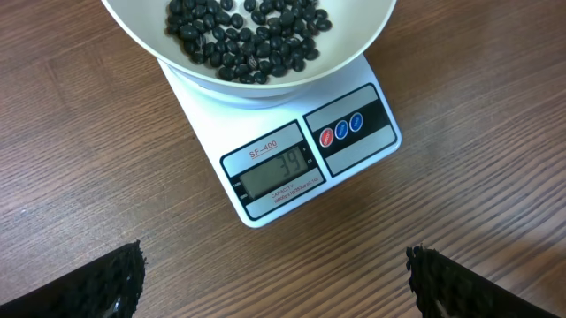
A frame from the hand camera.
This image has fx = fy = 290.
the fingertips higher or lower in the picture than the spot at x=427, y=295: higher
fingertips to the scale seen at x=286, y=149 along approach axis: 13 centimetres
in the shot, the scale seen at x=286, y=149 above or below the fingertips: above
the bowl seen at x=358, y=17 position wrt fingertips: 5 centimetres to the right, 7 centimetres up, 14 centimetres forward
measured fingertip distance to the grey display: 13 centimetres
